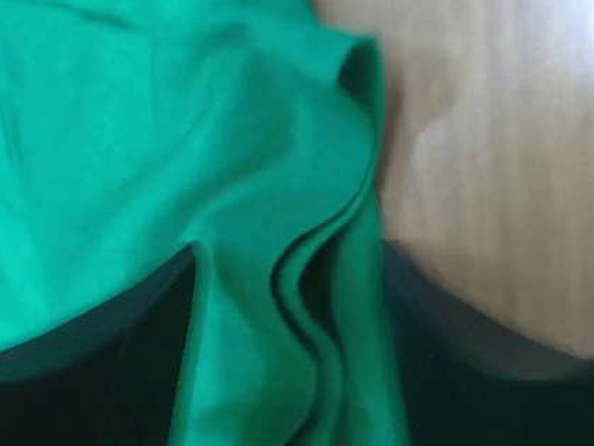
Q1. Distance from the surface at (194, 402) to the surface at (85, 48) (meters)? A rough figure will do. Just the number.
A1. 0.12

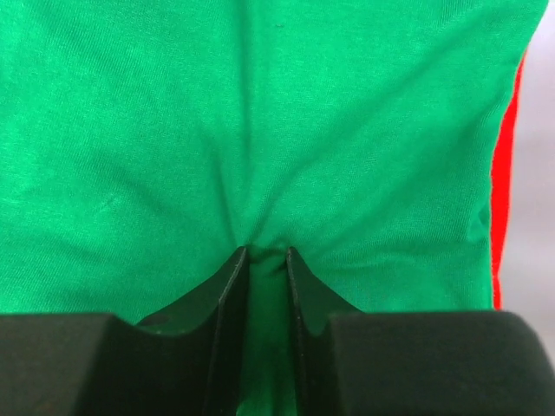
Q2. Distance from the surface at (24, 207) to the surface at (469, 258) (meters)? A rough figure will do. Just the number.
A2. 0.17

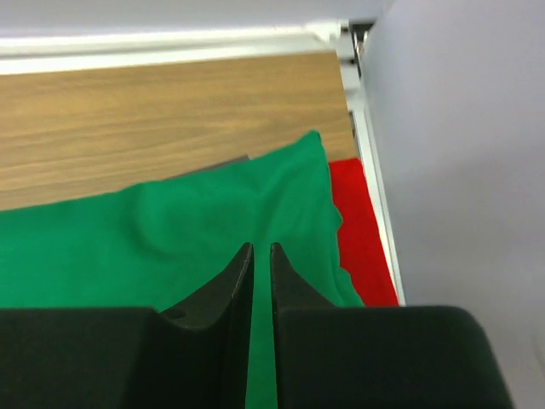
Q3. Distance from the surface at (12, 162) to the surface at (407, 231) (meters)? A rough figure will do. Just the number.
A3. 0.29

